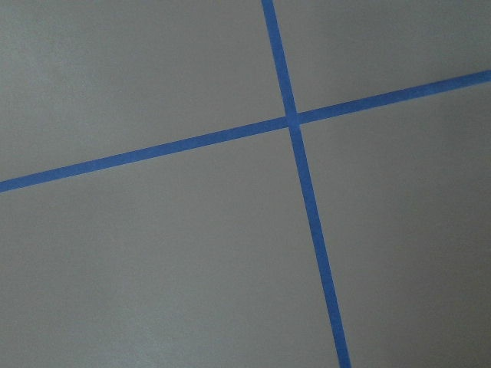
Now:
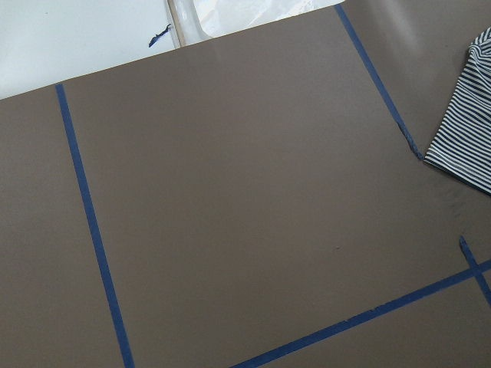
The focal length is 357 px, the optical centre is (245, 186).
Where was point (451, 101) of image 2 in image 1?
out of view
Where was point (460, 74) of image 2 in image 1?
out of view
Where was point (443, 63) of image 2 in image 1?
out of view
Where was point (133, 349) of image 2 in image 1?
[284, 58]
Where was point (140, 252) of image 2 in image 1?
out of view
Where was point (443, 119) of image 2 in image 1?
out of view
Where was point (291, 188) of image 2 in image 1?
out of view
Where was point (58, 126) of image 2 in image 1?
out of view
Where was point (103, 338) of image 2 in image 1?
[251, 41]
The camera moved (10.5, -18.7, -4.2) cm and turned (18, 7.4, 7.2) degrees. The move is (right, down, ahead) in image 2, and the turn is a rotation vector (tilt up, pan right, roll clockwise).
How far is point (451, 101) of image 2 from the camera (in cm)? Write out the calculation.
Same point in image 1: out of view, so can't triangulate
Depth by eye ≈ 47.7 cm
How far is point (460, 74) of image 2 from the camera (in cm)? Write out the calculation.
Same point in image 1: out of view, so can't triangulate
Depth by eye ≈ 49.1 cm
